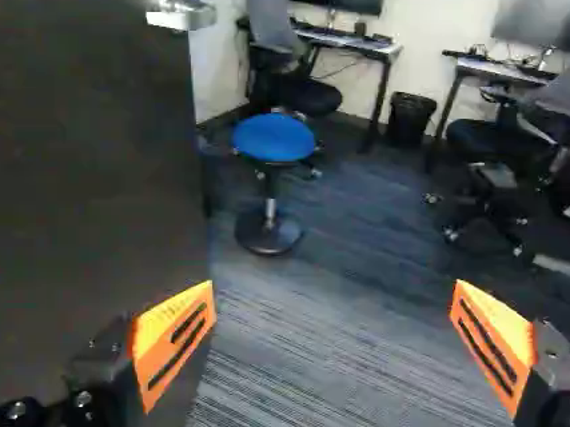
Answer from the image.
Please work out how wide the black bin at (413, 111) is.
A: 0.31m
B: 0.15m
A

Which is closer: the blue stool at (274, 140), the black bin at (413, 111)?
A: the blue stool
B: the black bin
A

Estimate the true distance between the black bin at (413, 111) and the blue stool at (274, 140).
A: 2.99m
B: 1.70m
B

